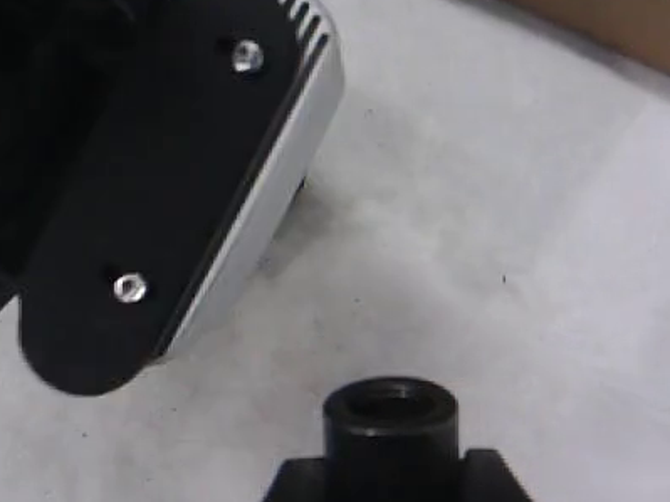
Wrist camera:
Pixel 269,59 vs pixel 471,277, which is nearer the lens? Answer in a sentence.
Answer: Out of pixel 269,59 and pixel 471,277, closest to the camera is pixel 269,59.
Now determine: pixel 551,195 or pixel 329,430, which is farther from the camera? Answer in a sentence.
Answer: Between pixel 551,195 and pixel 329,430, the more distant from the lens is pixel 551,195.
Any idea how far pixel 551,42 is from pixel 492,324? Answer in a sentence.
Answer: The distance separating pixel 551,42 and pixel 492,324 is roughly 100 millimetres.
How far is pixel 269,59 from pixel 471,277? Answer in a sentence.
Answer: From pixel 269,59 to pixel 471,277 it is 160 millimetres.
